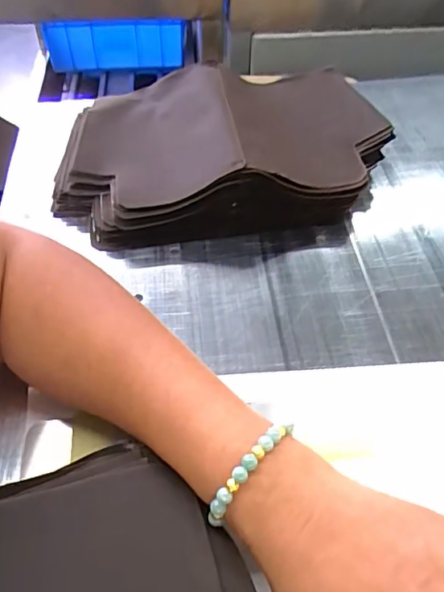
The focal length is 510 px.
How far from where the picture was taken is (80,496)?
0.823ft

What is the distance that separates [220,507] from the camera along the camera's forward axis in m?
0.239

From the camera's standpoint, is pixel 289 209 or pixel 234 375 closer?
pixel 234 375

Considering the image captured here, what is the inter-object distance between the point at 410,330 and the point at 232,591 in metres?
0.216

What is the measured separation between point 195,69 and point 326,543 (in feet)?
1.368

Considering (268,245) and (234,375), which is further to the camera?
(268,245)

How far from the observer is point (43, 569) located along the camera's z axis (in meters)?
0.235

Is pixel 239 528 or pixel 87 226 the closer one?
pixel 239 528

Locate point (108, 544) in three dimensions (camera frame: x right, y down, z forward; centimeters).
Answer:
(-5.4, 11.8, 24.0)

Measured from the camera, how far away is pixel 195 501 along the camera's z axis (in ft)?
0.824

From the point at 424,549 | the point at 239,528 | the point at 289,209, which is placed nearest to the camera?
the point at 424,549

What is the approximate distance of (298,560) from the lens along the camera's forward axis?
22.6cm

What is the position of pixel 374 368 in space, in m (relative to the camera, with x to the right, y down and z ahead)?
(0.102, 0.049, 0.345)

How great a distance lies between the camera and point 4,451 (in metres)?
0.307

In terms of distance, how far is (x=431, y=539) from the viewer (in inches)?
8.69

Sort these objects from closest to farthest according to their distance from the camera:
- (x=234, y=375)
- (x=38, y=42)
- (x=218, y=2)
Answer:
(x=234, y=375)
(x=218, y=2)
(x=38, y=42)

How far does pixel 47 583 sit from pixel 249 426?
0.118 meters

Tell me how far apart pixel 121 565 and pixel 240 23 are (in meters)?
0.965

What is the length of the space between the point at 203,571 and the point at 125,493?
0.174 ft

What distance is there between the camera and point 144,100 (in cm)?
49.3

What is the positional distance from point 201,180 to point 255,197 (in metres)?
0.044

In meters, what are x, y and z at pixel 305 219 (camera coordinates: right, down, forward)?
(0.069, -0.063, 0.429)

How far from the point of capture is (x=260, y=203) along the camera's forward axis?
0.413 meters
